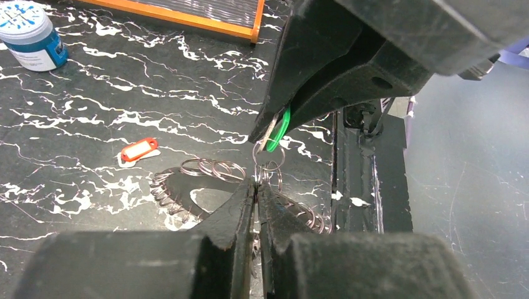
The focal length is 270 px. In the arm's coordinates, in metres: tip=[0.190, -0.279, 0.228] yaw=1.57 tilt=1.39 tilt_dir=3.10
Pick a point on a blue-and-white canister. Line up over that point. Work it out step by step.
Blue-and-white canister: pixel (30, 37)
Spot straight below the gripper: (224, 248)
Offset right in the picture ≈ -0.274 m
Offset up in the picture ≈ 0.244 m
Picture right, in the arm's axes = (cos(yaw), sin(yaw)) = (cos(1.57), sin(1.57)) = (0.001, 1.000)
Picture up, in the arm's axes = (-sin(yaw), cos(yaw)) = (-1.000, 0.001)
Move = offset right · picture right + offset up · picture up = -0.274 · (0.001, 1.000) + 0.244 · (-1.000, 0.001) = (-0.244, -0.274) m
New position = tip + move = (0.190, -0.279) + (-0.244, -0.274) = (-0.054, -0.553) m
Length of the move = √((-0.244)² + (-0.274)²) = 0.367 m
Already lined up (within 0.02 m)? 0.367 ≥ 0.02, so no
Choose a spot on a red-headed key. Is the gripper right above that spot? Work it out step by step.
Red-headed key: pixel (146, 146)
Spot straight below the gripper: (224, 248)
Offset right in the picture ≈ -0.116 m
Offset up in the picture ≈ 0.130 m
Picture right, in the arm's axes = (cos(yaw), sin(yaw)) = (cos(1.57), sin(1.57)) = (0.001, 1.000)
Picture up, in the arm's axes = (-sin(yaw), cos(yaw)) = (-1.000, 0.001)
Move = offset right · picture right + offset up · picture up = -0.116 · (0.001, 1.000) + 0.130 · (-1.000, 0.001) = (-0.130, -0.116) m
New position = tip + move = (0.190, -0.279) + (-0.130, -0.116) = (0.060, -0.395) m
Length of the move = √((-0.130)² + (-0.116)²) = 0.174 m
Lined up (within 0.02 m)? 0.174 ≥ 0.02, so no
